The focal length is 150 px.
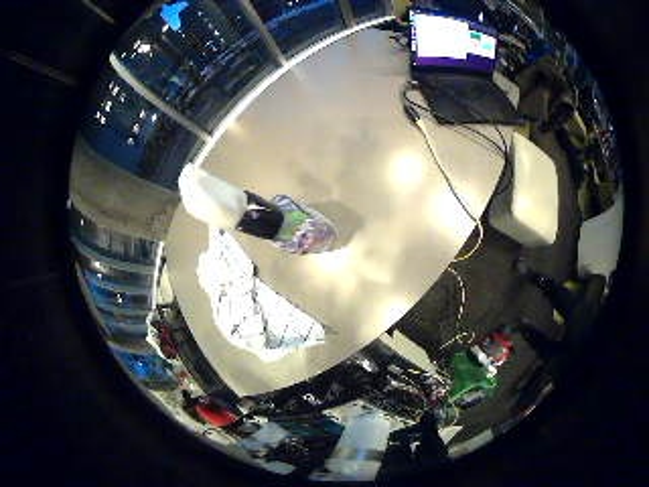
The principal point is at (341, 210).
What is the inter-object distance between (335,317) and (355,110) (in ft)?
1.754

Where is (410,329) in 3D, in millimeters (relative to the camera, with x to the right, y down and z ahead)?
(421, 810, 746)

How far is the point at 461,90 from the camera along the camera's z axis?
1.080 ft

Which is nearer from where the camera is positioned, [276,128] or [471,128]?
[471,128]

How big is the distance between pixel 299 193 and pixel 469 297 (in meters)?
1.196

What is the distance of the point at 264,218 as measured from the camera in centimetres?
14.9

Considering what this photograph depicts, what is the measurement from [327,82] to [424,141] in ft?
1.423

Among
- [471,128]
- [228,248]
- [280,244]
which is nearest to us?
[280,244]

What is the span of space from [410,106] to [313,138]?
287 millimetres

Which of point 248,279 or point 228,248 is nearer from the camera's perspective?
point 248,279

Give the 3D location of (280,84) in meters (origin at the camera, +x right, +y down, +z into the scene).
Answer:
(-0.301, -0.559, 0.562)

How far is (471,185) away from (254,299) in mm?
594

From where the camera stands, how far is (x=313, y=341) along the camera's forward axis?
0.233m

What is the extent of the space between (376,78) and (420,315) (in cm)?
125.7

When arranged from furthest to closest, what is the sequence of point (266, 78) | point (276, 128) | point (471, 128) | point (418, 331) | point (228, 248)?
point (266, 78) > point (418, 331) > point (276, 128) > point (228, 248) > point (471, 128)

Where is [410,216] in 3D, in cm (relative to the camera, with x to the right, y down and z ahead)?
(13.4, 2.6, 29.6)

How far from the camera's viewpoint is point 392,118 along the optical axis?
37.2 centimetres

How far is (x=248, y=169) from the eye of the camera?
44.6 centimetres

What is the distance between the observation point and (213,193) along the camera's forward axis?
0.093m

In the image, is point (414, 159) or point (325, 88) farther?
point (325, 88)

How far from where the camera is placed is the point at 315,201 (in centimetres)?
35.7

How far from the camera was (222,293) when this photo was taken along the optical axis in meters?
0.307

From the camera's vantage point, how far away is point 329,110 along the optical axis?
1.419 feet
